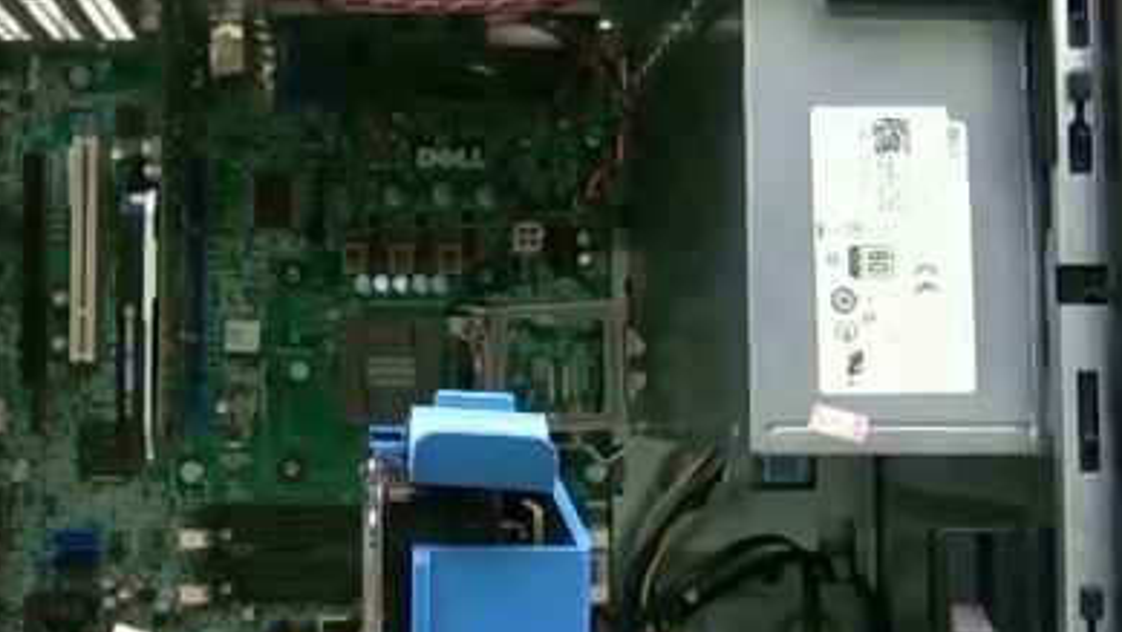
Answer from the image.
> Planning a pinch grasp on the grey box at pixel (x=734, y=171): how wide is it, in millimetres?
122
